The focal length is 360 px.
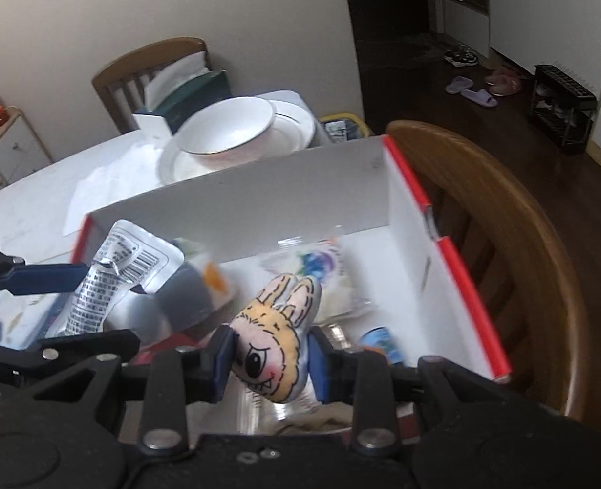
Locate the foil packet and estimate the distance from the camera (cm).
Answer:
(108, 277), 17.4 cm

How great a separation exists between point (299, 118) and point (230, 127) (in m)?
0.089

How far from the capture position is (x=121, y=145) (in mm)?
605

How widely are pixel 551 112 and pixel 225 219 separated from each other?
2.081 m

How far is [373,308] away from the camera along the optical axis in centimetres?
30.9

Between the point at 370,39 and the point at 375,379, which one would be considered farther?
the point at 370,39

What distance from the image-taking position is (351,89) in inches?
52.52

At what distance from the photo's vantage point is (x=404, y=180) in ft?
0.847

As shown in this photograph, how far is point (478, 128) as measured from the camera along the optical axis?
168.8 cm

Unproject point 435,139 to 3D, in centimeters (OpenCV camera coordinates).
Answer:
(16.8, -12.9, 41.8)

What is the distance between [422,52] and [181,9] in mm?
2022

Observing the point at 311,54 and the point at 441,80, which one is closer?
the point at 311,54

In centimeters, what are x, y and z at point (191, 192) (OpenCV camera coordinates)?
(-9.4, -4.5, 30.4)

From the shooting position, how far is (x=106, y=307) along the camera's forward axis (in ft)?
0.548

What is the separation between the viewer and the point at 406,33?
2593 mm

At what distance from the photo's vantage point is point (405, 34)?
2.599 metres

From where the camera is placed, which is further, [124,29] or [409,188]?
[124,29]

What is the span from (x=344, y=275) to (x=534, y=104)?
2.052 m
